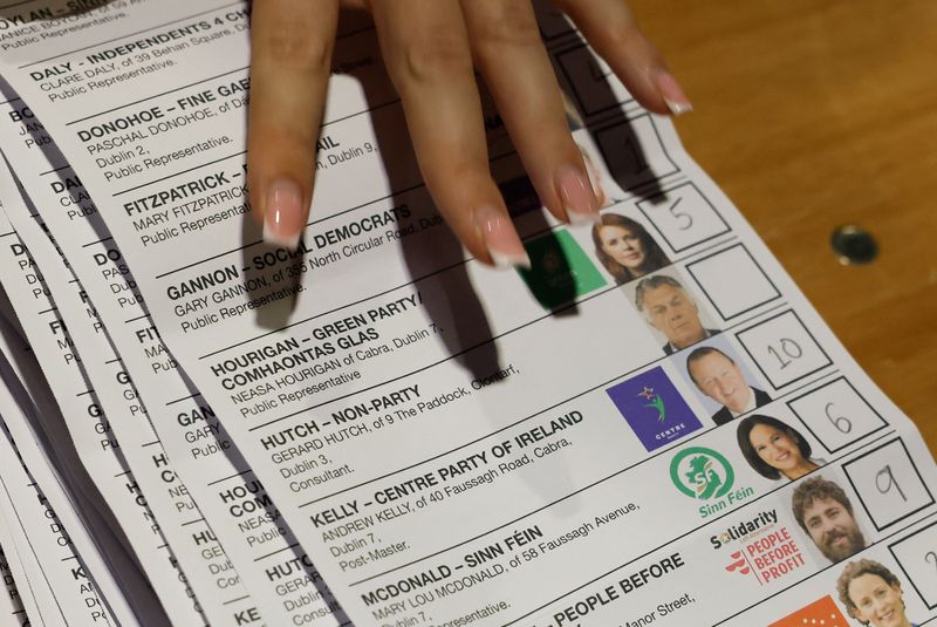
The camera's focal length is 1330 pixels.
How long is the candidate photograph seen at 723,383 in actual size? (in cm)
2.2 cm
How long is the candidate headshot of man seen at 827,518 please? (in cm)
2.2 cm
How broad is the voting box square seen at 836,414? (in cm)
1.9 cm
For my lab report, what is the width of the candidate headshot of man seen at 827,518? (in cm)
1.3 cm
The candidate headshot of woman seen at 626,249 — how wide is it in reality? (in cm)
1.5 cm
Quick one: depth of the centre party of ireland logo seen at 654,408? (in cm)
33.9 cm
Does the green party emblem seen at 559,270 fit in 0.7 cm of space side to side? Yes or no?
No
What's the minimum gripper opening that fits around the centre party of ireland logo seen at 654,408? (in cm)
1.6 cm
